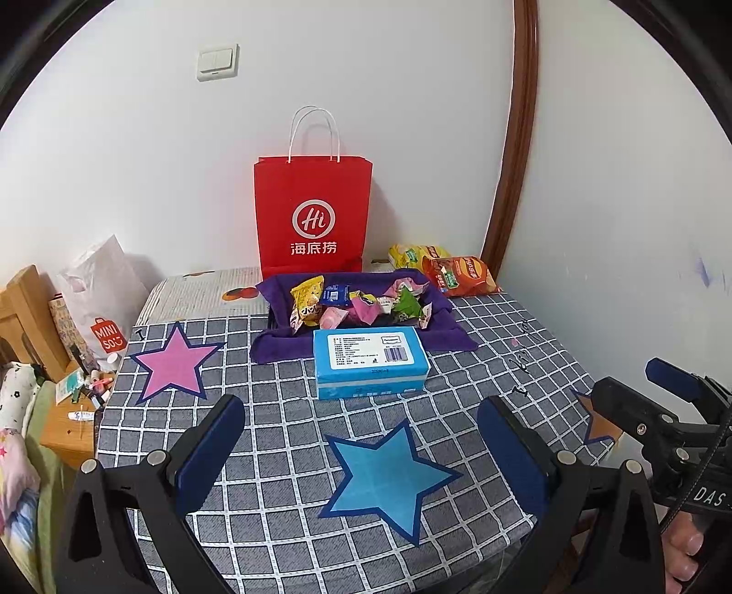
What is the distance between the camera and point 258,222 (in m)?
0.498

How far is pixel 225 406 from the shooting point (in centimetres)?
9.3

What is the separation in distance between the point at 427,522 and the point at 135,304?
0.704 meters

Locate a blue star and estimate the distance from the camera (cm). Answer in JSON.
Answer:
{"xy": [389, 475], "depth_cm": 29.5}

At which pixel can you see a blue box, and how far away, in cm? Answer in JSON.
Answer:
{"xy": [371, 361], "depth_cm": 37.2}

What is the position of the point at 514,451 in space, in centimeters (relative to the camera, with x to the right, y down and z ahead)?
(5.1, 4.5, 7.6)

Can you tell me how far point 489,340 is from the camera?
1.668ft

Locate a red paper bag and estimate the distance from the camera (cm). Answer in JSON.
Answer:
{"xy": [314, 220], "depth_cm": 52.4}

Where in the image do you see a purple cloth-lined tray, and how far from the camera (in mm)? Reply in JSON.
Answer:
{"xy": [439, 311], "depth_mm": 531}

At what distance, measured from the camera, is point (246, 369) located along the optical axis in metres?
0.408

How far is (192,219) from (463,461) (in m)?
0.709

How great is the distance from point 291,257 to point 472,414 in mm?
452

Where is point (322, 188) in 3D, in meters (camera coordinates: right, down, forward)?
(-0.071, -0.242, 0.486)

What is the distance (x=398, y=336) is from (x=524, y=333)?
0.330m

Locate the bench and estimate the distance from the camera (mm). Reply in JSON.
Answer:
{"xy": [284, 462], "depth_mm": 296}

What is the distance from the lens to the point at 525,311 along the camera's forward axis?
61.5 centimetres

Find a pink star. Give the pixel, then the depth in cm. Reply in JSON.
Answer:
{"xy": [174, 361], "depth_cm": 39.6}

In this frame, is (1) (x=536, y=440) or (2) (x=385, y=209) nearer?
(1) (x=536, y=440)

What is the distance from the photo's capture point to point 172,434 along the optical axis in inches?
11.51

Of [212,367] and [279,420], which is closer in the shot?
[279,420]

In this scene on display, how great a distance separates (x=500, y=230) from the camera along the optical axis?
779 millimetres

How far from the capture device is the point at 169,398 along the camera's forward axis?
0.337m

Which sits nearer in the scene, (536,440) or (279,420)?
(536,440)
